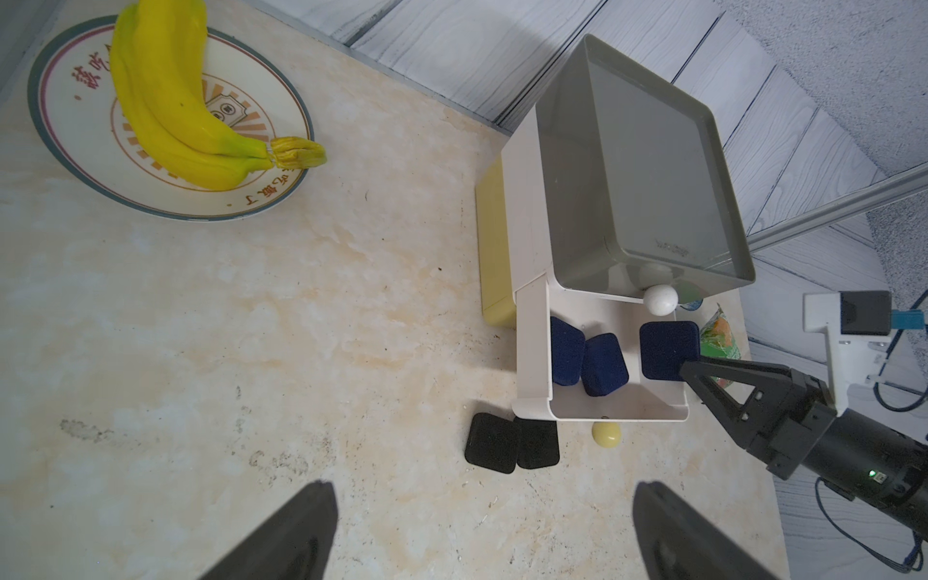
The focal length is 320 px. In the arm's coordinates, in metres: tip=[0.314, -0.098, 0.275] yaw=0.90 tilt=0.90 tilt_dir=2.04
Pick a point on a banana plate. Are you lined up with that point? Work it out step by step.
Banana plate: at (249, 95)
Where the gripper would land if lowered vertically: (347, 440)
Gap right in the picture ≈ -0.137 m
Gap up in the picture ≈ 0.321 m
Picture right, in the arm's axes = (cos(yaw), sin(yaw)) = (cos(0.90), sin(0.90)) = (0.622, 0.783)
Picture up, in the arm's axes = (-sin(yaw), cos(yaw)) = (-0.783, 0.622)
Move = gap right · picture right + gap up · picture up = -0.137 · (0.622, 0.783) + 0.321 · (-0.783, 0.622) = (-0.337, 0.092) m
New position = tip + move = (0.314, -0.098) + (-0.337, 0.092) = (-0.023, -0.006) m
Length of the move = √((-0.337)² + 0.092²) = 0.349 m
Lined up (within 0.02 m)? 0.349 ≥ 0.02, so no
